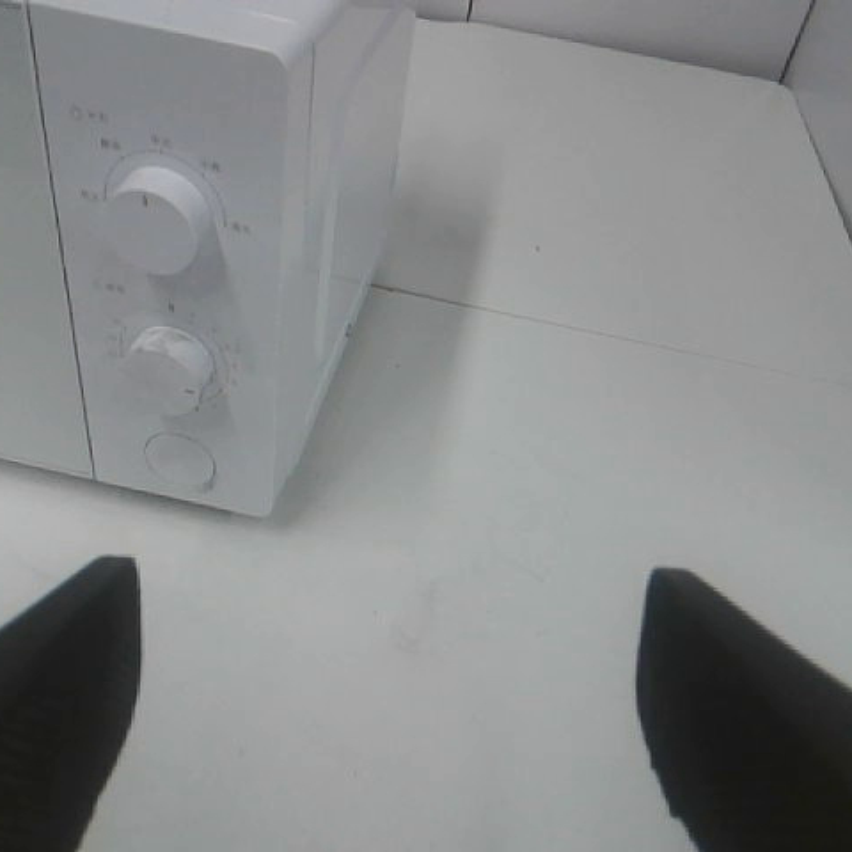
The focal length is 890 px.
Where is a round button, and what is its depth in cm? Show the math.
Location: (178, 460)
Edge pixels: (143, 453), (213, 467)
Span in pixels = sqrt((213 - 143)^2 + (467 - 453)^2) = 71 px
Actual span: about 3.4 cm
Depth = focal length * actual span / span in pixels = 890 * 3.4 / 71 = 42.6 cm
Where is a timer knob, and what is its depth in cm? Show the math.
Location: (158, 213)
Edge pixels: (131, 263), (181, 175)
Span in pixels = sqrt((181 - 131)^2 + (263 - 175)^2) = 101 px
Actual span: about 3.8 cm
Depth = focal length * actual span / span in pixels = 890 * 3.8 / 101 = 33.5 cm
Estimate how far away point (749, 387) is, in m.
0.564
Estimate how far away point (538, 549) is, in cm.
45.6
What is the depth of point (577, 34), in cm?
101.8
